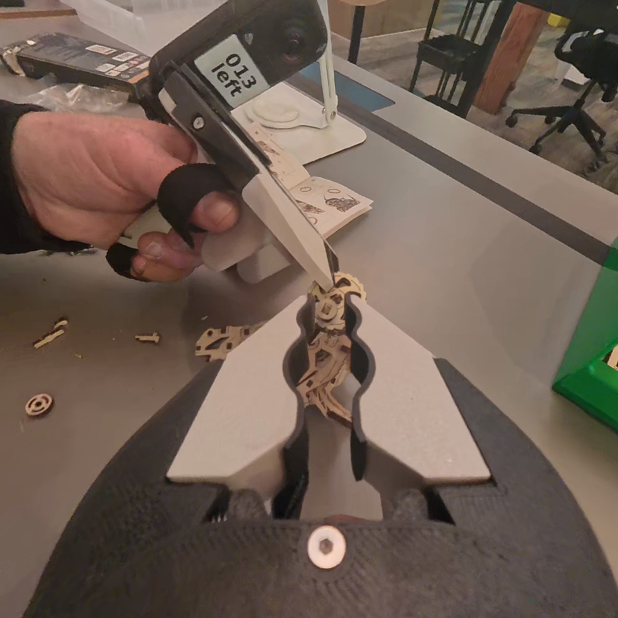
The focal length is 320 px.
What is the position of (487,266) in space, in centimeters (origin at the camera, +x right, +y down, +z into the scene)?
(18.7, -4.3, 32.0)

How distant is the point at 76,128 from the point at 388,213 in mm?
278

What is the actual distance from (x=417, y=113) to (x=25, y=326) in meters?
0.592

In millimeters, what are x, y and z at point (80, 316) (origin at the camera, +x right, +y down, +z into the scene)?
(-166, 6, 248)

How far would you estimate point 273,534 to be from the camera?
0.049 m

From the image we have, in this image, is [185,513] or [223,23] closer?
[185,513]

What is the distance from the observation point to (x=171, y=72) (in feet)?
0.618

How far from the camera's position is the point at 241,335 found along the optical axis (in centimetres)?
19.7

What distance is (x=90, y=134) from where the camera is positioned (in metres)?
0.174

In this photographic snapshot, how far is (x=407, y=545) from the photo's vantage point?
47mm

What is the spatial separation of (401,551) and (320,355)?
13.4 cm

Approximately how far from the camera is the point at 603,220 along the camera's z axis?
39.2 cm

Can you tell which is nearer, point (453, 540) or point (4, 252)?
point (453, 540)

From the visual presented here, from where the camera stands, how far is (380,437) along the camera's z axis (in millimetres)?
69

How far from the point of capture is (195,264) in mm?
223

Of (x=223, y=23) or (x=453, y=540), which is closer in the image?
(x=453, y=540)

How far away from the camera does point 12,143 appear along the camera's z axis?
0.574 feet

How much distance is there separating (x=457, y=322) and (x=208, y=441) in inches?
9.99

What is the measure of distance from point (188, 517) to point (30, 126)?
21.0cm

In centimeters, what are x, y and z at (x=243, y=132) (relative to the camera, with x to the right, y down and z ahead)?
(-3.7, -10.3, 19.8)

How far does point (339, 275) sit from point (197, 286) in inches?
5.92
